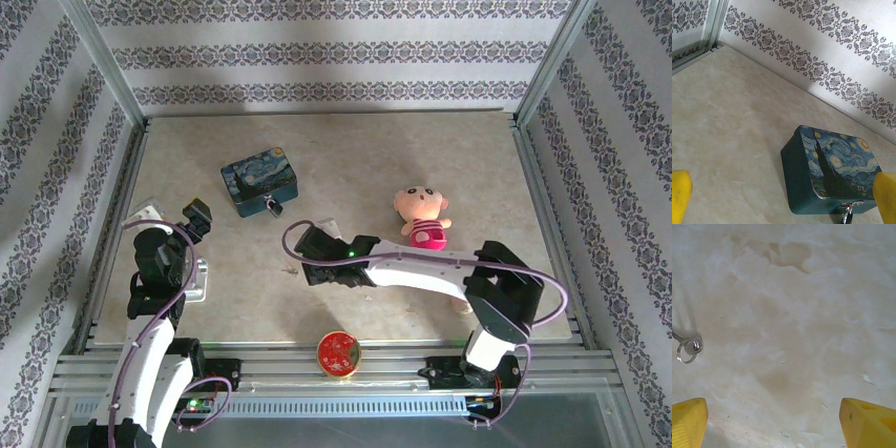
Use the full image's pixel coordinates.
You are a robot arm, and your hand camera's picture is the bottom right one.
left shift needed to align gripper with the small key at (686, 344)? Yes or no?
Yes.
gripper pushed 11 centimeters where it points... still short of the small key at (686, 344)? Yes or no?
No.
